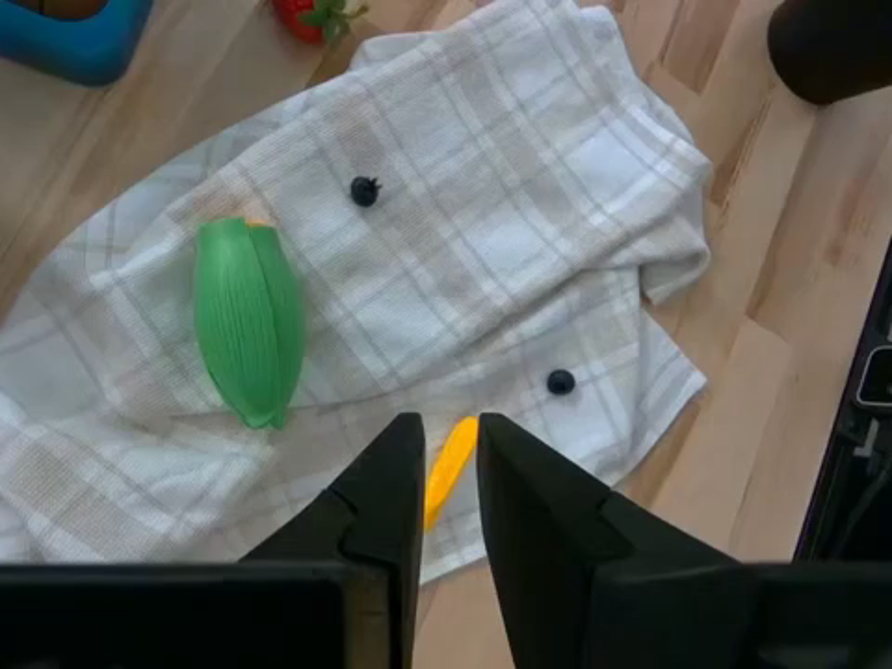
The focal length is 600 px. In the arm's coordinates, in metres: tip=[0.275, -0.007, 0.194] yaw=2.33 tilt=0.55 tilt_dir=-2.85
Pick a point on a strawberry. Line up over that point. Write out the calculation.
Strawberry: at (313, 28)
Going straight down, the gripper lands at: (319, 432)
Error right in the image ≈ -0.008 m
Error up in the image ≈ 0.212 m
Image right, in the arm's axes = (cos(yaw), sin(yaw)) = (cos(2.33), sin(2.33)) = (-0.688, 0.725)
Image up, in the arm's axes = (-sin(yaw), cos(yaw)) = (-0.725, -0.688)
Move = error right · image right + error up · image up = -0.008 · (-0.688, 0.725) + 0.212 · (-0.725, -0.688) = (-0.148, -0.152) m
Target = tip + move = (0.275, -0.007) + (-0.148, -0.152) = (0.127, -0.159) m
Distance to move = √((-0.148)² + (-0.152)²) = 0.212 m
Already lined up (within 0.02 m)? 0.212 ≥ 0.02, so no
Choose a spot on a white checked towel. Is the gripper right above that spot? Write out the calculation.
White checked towel: at (478, 279)
Going straight down, the gripper lands at: (319, 432)
Error right in the image ≈ 0.082 m
Error up in the image ≈ 0.081 m
Image right, in the arm's axes = (cos(yaw), sin(yaw)) = (cos(2.33), sin(2.33)) = (-0.688, 0.725)
Image up, in the arm's axes = (-sin(yaw), cos(yaw)) = (-0.725, -0.688)
Move = error right · image right + error up · image up = 0.082 · (-0.688, 0.725) + 0.081 · (-0.725, -0.688) = (-0.115, 0.004) m
Target = tip + move = (0.275, -0.007) + (-0.115, 0.004) = (0.160, -0.003) m
Distance to move = √((-0.115)² + 0.004²) = 0.115 m
Lined up (within 0.02 m)? 0.115 ≥ 0.02, so no
